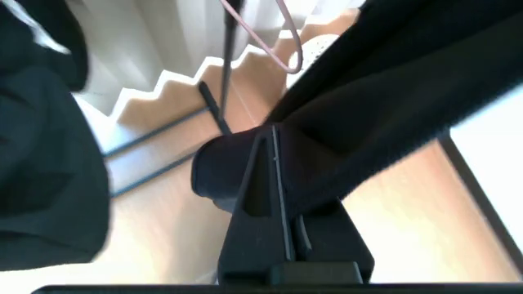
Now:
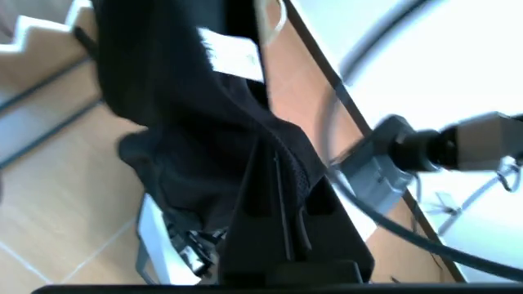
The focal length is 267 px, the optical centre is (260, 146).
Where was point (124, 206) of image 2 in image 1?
[206, 256]
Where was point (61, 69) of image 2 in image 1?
[182, 116]
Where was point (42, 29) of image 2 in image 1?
[175, 83]
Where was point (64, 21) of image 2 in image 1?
[193, 76]
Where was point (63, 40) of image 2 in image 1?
[189, 91]
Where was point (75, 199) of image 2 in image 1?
[165, 238]
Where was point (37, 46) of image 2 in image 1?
[169, 96]
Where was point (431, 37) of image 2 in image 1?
out of view
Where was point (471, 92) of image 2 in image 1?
out of view
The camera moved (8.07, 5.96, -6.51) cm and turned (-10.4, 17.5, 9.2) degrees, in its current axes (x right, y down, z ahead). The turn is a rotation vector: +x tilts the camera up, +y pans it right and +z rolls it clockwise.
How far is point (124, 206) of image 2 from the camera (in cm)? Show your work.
In image 1: (206, 256)
Lens distortion: small
Without the rotation = (206, 256) rotated by (10.4, -17.5, -9.2) degrees = (135, 225)
Disparity in y = 225 - 206 = 19 px
Pixels from centre = 225 - 146 = 79 px
Depth = (focal length × move down - pixels from centre × move ahead) / disparity = (267 × 5.96 - 79 × (-6.51)) / 19 = (1591.32 - (-514.29)) / 19 = 2105.61 / 19 = 110.8 cm
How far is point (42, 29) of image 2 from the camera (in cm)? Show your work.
In image 1: (175, 83)
Lens distortion: small
Without the rotation = (175, 83) rotated by (10.4, -17.5, -9.2) degrees = (46, 38)
Disparity in y = 38 - 29 = 9 px, too small to triangulate
Estimated depth ≈ 100.8 cm
